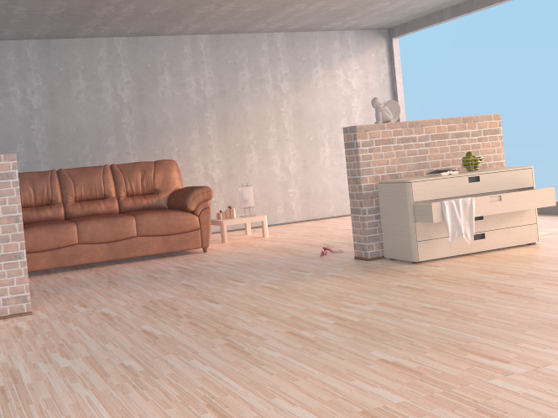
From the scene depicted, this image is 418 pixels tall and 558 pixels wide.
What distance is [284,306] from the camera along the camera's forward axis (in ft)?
14.4

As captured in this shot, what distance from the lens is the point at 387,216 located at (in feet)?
18.9

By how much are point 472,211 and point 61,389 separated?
3374mm

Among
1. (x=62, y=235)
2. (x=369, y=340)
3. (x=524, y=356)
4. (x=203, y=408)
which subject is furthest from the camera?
(x=62, y=235)

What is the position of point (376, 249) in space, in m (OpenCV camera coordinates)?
(0.75, 0.31, 5.91)

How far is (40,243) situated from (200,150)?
2947 millimetres

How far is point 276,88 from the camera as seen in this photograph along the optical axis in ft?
31.3

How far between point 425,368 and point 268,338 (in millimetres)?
910

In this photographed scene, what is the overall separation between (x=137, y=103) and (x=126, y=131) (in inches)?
14.2

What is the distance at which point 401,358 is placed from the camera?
10.3 ft

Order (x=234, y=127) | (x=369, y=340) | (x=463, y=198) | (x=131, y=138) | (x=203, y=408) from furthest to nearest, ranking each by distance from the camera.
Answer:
1. (x=234, y=127)
2. (x=131, y=138)
3. (x=463, y=198)
4. (x=369, y=340)
5. (x=203, y=408)

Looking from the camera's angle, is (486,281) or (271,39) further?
(271,39)

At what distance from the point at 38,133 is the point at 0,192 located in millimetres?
3778

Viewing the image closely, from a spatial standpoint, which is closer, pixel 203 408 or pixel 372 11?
pixel 203 408

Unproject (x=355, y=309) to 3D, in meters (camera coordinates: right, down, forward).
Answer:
(0.41, 0.55, 4.16)

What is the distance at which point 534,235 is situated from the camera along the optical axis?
19.6 feet

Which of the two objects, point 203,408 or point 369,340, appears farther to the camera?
point 369,340

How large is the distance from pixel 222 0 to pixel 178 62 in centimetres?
185

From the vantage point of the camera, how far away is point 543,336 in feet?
10.9

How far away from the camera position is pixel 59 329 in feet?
14.0

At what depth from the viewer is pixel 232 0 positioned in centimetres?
731

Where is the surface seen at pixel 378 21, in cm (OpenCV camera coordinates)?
(126, -239, 950)

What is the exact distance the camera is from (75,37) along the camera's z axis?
8347 millimetres
